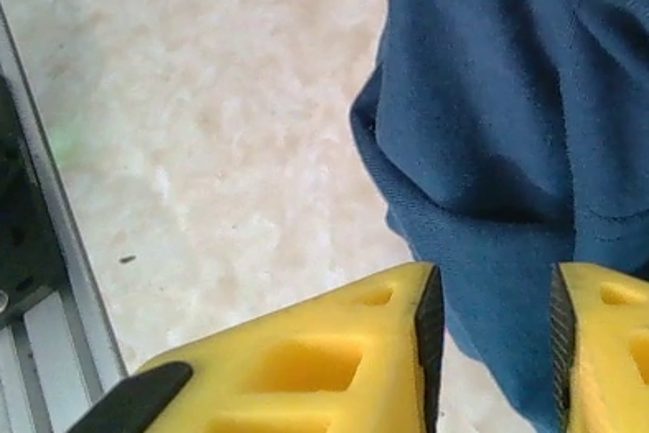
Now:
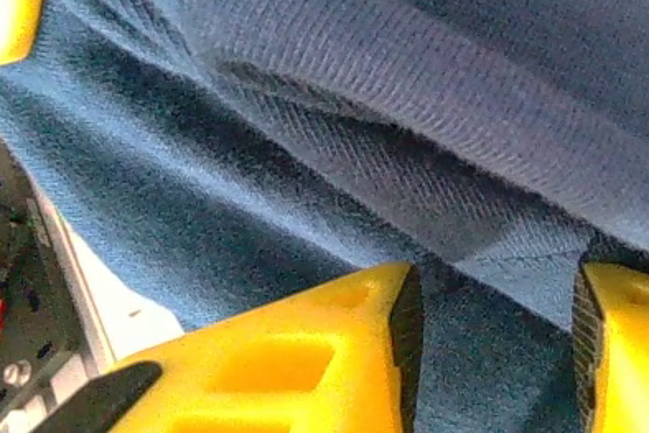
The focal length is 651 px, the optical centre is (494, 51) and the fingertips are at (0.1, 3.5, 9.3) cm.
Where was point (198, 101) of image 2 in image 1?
[526, 30]
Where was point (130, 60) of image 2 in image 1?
out of view
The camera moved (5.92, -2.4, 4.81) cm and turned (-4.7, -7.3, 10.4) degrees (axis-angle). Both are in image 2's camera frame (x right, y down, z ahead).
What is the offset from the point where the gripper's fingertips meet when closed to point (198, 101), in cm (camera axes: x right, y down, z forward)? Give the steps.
In image 1: (526, 30)
Lens distortion: small
With the camera's turn undone = (526, 30) rotated by (4.7, 7.3, -10.4) degrees = (601, -37)
Shift in x = 601 - 198 = 403 px
Pixels from centre = 601 - 494 = 107 px
Depth = (focal length * move right - pixels from centre * move ahead) / shift = (651 * 5.92 - 107 * 4.81) / 403 = (3853.92 - 514.67) / 403 = 3339.25 / 403 = 8.3 cm
Right of the camera = (x - centre x) * depth / focal length = (198 - 494) * 8.3 / 651 = -3.8 cm
Down from the camera = (y - centre y) * depth / focal length = (101 - 51) * 8.3 / 651 = 0.6 cm
From the fingertips = (right, down, depth) - fingertips = (-3.8, 0.6, 8.3) - (0.1, 3.5, 9.3) = (-3.9, -2.9, -1.0) cm
Would closing now pinch that exact spot? no
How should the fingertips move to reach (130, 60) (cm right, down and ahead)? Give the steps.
In image 1: out of view, so can't triangulate
Depth ~ 7.8 cm
Right of the camera = (x - centre x) * depth / focal length = (130 - 494) * 7.8 / 651 = -4.4 cm
Down from the camera = (y - centre y) * depth / focal length = (60 - 51) * 7.8 / 651 = 0.1 cm
From the fingertips = (right, down, depth) - fingertips = (-4.4, 0.1, 7.8) - (0.1, 3.5, 9.3) = (-4.5, -3.4, -1.5) cm
Would closing now pinch that exact spot? no
